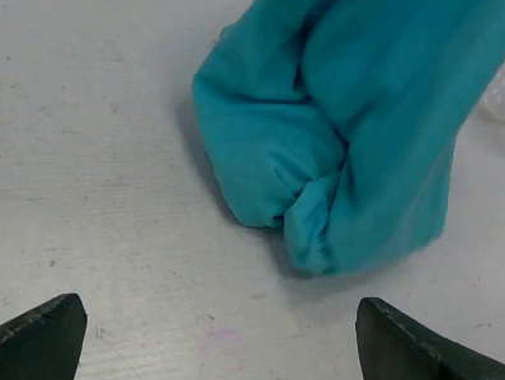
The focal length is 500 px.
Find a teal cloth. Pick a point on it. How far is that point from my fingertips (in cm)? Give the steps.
Where the fingertips would meet: pixel (217, 307), depth ≈ 14.9 cm
Teal cloth: pixel (339, 90), depth ≈ 31.3 cm
Forward = object depth - fingertip depth = 31.3 - 14.9 = 16.4 cm
Right of the fingertips ≈ 7.1 cm
Down from the fingertips ≈ -11.8 cm
Straight-line distance = sqrt(forward^2 + right^2 + down^2) = sqrt(16.4^2 + 7.1^2 + (-11.8)^2) = 21.4 cm
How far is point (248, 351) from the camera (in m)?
0.298
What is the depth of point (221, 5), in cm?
41.8
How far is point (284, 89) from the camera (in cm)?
33.3
